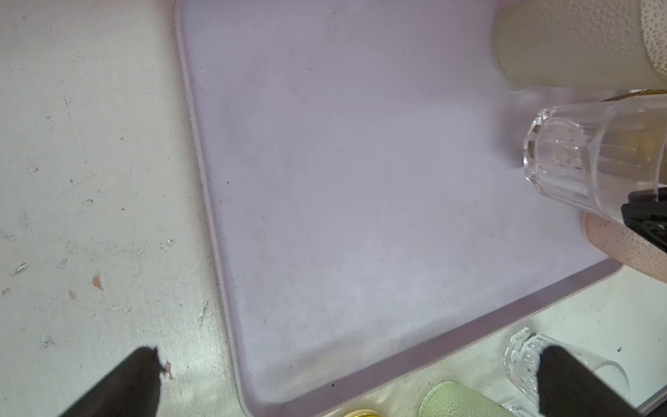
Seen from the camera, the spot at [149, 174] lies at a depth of 22 cm.
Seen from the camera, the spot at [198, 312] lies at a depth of 24 cm.
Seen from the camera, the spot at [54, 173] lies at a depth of 20 cm.
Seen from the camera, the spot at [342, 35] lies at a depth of 24 cm.
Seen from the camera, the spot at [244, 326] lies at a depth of 25 cm.
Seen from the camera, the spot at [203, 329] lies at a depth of 25 cm.
